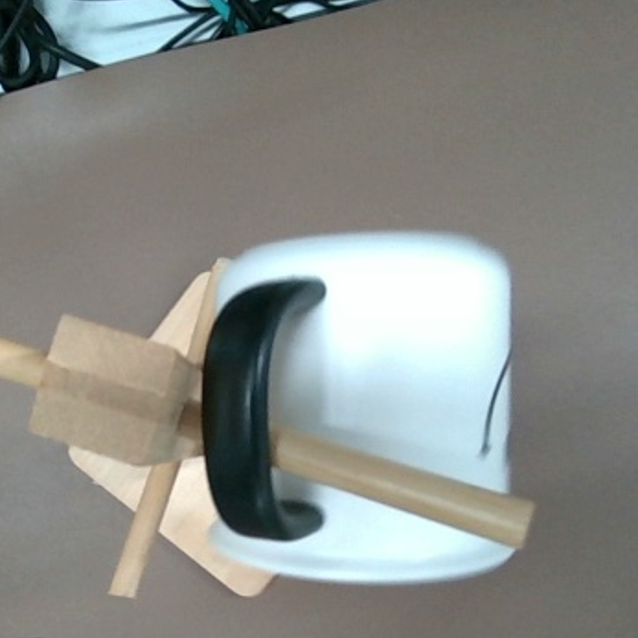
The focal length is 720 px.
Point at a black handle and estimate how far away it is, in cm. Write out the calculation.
Position in the image: (238, 455)
Endpoints: (260, 537), (264, 285)
Size in pixels = sqrt((264 - 260)^2 + (537 - 285)^2) = 252 px
Real size: about 5.5 cm
Depth = focal length * real size / size in pixels = 720 * 5.5 / 252 = 15.7 cm
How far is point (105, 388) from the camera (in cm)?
14.2
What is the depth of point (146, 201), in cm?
49.0
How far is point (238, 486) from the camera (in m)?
0.15
